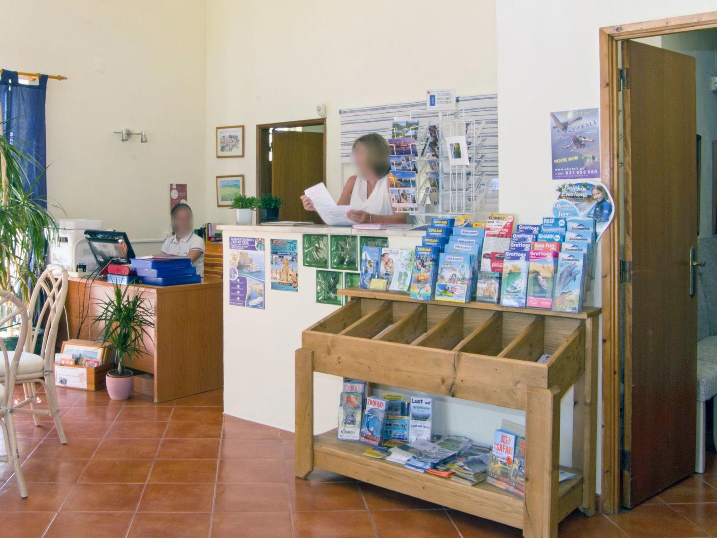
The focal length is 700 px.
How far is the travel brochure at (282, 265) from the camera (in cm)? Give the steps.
Opposite edges: (284, 239), (284, 291)
True span ≈ 30.6 cm
Span in pixels = 291 - 239 = 52 px
Depth = focal length * true span / span in pixels = 700 * 30.6 / 52 = 411.9 cm
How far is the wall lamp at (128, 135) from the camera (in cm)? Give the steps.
Opposite edges: (115, 133), (146, 135)
True span ≈ 29.6 cm
Span in pixels = sqrt((146 - 115)^2 + (135 - 133)^2) = 31 px
Depth = focal length * true span / span in pixels = 700 * 29.6 / 31 = 668.4 cm
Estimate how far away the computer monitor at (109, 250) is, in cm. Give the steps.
Opposite edges: (84, 231), (135, 256)
True span ≈ 43.3 cm
Span in pixels = sqrt((135 - 84)^2 + (256 - 231)^2) = 57 px
Depth = focal length * true span / span in pixels = 700 * 43.3 / 57 = 531.8 cm
